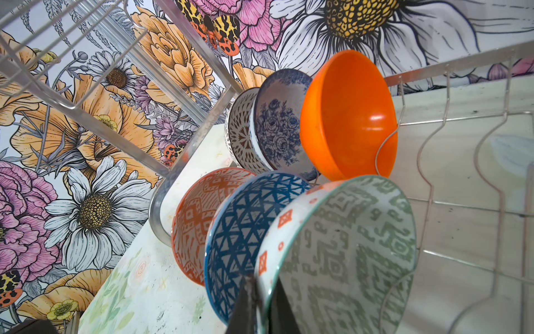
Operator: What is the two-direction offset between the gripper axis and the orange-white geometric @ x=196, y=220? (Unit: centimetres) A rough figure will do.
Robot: 7 centimetres left, 5 centimetres down.
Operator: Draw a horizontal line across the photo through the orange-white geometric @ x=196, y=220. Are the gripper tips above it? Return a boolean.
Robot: False.
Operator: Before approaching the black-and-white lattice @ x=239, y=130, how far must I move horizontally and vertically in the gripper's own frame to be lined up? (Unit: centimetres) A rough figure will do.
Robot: 2 centimetres left, 3 centimetres up.
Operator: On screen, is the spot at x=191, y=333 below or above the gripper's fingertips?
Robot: Below.
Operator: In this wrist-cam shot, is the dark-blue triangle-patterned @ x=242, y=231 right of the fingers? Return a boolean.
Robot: False
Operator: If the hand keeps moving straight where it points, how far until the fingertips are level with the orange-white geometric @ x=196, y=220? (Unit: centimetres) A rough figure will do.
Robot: 11 centimetres.
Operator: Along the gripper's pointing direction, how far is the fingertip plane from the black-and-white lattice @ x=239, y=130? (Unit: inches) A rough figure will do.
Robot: 7 inches.
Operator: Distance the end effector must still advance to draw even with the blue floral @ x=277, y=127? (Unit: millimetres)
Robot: 187 millimetres.
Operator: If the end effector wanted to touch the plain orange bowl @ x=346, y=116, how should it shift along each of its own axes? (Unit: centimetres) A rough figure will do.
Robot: 9 centimetres right, 5 centimetres up, 14 centimetres forward.
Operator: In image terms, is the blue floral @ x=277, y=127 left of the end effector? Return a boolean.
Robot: False
